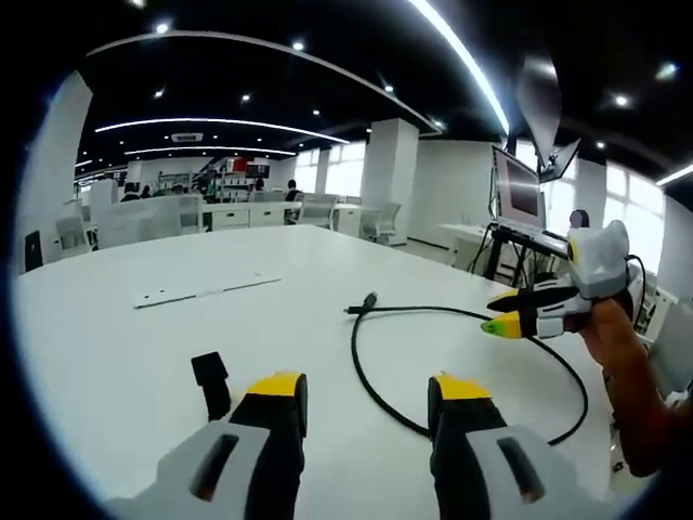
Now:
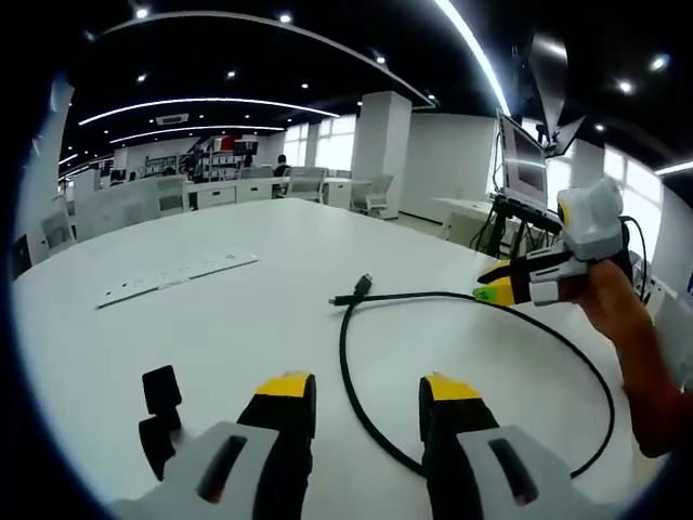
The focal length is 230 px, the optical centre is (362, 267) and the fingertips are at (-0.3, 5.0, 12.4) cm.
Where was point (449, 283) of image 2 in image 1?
[449, 300]
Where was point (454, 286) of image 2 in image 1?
[453, 303]
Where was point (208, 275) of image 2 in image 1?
[239, 289]
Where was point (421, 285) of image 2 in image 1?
[422, 301]
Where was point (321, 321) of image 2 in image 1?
[333, 327]
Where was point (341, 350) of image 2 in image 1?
[353, 347]
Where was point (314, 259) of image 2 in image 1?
[329, 280]
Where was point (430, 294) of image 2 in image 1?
[430, 308]
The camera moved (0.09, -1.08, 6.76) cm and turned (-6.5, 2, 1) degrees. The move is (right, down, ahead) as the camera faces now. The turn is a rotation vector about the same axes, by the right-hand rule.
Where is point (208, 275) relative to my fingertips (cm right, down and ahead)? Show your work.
In image 1: (239, 289)
Lens distortion: too large to triangulate
Estimated depth ≈ 27.5 cm
Right of the camera ≈ -22.2 cm
Down from the camera ≈ 1.2 cm
Offset = (right, down, depth) − fingertips = (-22.2, 1.2, 27.5) − (-0.3, 5.0, 12.4) = (-21.9, -3.8, 15.1) cm
Between the fingers? no
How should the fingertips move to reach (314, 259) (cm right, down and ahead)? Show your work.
In image 1: (329, 280)
Lens distortion: small
Corrected for the turn = (329, 280) rotated by (6.5, -2, -1) degrees = (321, 255)
Disparity in x = 321 − 314 = 7 px, too small to triangulate
Estimated depth ≈ 36.5 cm
Right of the camera ≈ -7.8 cm
Down from the camera ≈ -1.2 cm
Offset = (right, down, depth) − fingertips = (-7.8, -1.2, 36.5) − (-0.3, 5.0, 12.4) = (-7.5, -6.2, 24.1) cm
Between the fingers? no
